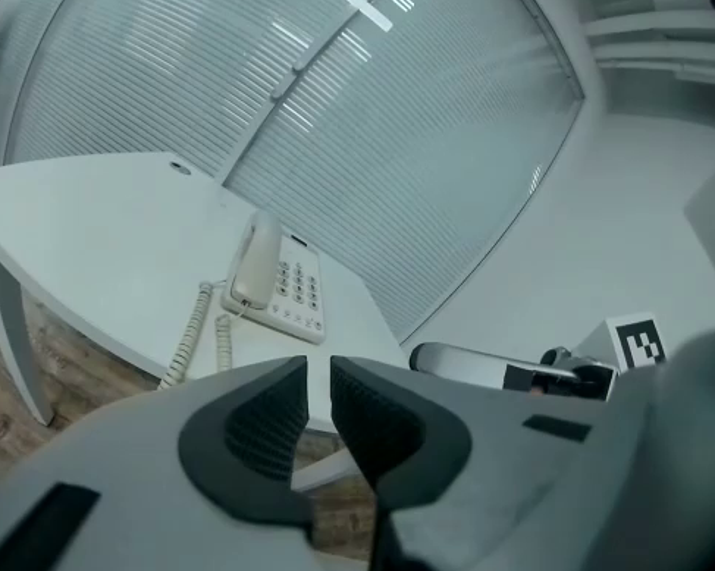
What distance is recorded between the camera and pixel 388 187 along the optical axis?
0.72 m

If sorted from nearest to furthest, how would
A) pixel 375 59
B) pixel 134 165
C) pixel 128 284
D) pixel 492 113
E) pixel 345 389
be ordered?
pixel 345 389 < pixel 128 284 < pixel 134 165 < pixel 375 59 < pixel 492 113

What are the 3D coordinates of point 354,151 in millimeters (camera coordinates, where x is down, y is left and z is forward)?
(-423, -1, 627)

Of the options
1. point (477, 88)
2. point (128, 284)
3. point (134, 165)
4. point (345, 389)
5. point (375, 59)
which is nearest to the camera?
point (345, 389)

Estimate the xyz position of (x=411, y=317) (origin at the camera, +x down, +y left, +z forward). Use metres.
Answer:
(0.156, -0.259, 1.075)

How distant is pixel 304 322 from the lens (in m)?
0.30

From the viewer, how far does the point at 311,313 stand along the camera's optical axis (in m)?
0.32

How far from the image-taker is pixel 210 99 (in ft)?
1.33

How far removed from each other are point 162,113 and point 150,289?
65.0 centimetres

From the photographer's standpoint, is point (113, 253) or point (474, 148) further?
point (474, 148)

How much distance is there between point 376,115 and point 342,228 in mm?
396

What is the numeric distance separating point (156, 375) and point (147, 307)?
0.06 meters

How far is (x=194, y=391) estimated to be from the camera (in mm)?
66

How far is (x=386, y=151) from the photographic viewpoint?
65.5 centimetres

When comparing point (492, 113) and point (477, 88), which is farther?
point (492, 113)

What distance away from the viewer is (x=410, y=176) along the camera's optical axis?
2.363 ft

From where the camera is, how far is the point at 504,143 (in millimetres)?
748

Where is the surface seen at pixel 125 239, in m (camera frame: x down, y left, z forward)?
(-0.042, 0.264, 0.169)

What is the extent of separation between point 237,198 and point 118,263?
481mm

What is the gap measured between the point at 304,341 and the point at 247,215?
393mm

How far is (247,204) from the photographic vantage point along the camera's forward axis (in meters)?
0.57

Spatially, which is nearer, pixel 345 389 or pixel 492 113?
pixel 345 389

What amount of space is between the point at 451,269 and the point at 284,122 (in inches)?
35.06
